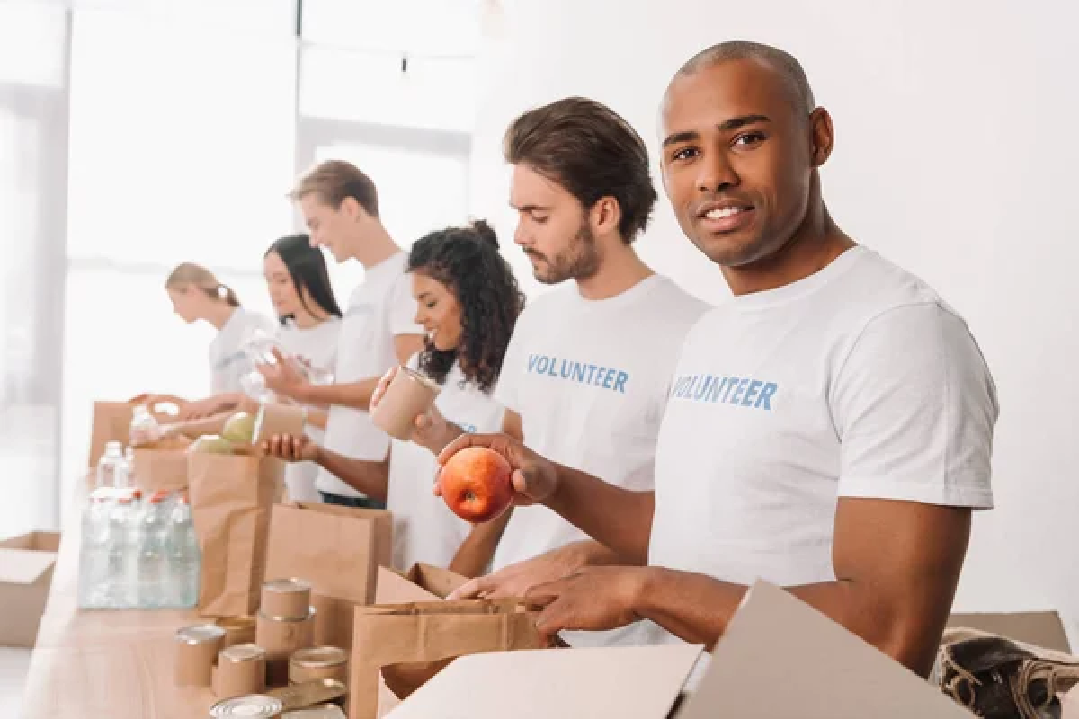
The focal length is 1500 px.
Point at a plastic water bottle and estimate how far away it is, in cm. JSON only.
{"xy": [153, 554], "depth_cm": 257.4}
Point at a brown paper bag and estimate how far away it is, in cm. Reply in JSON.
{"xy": [232, 527], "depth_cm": 244.6}
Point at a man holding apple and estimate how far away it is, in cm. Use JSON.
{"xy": [781, 405], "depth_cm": 186.0}
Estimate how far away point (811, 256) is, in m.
1.947
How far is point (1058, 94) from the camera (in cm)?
247.0
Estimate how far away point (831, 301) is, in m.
1.873
